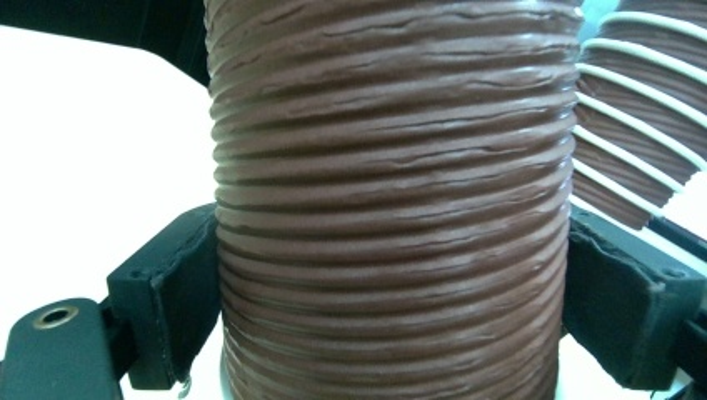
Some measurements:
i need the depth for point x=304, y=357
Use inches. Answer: 2.5 in, roughly.
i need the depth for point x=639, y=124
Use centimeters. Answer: It's roughly 17.2 cm from the lens.
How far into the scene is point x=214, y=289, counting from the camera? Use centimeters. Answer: 8.0 cm, roughly.
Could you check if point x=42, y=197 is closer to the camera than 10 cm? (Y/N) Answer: N
